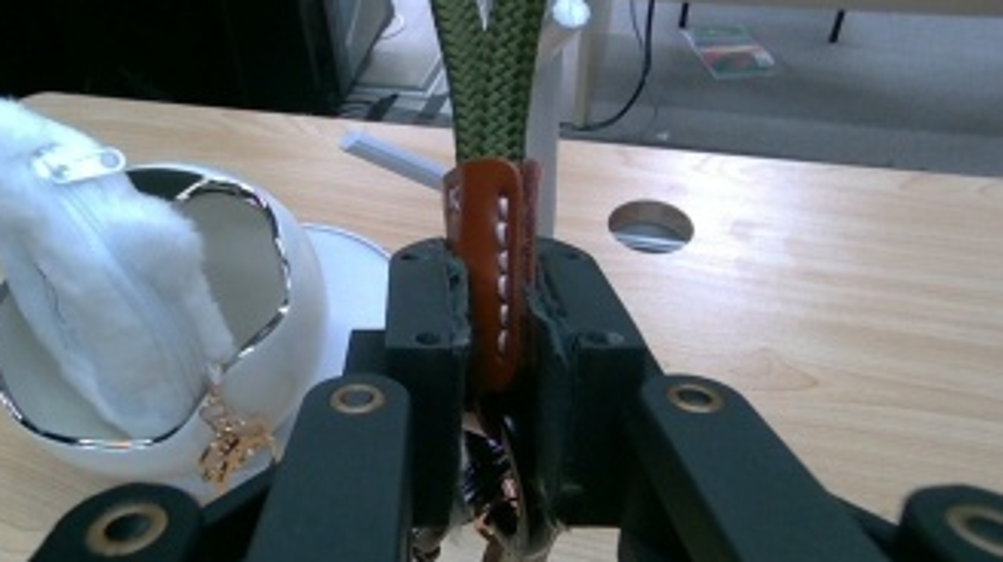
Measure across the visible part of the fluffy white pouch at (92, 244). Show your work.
True size ≈ 11.9 cm
Endpoints: (1, 99), (194, 407)
Apparent size = √((194 - 1)² + (407 - 99)²) = 363 px
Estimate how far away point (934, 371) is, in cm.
31.3
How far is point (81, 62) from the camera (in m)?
1.367
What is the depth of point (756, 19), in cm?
195.9
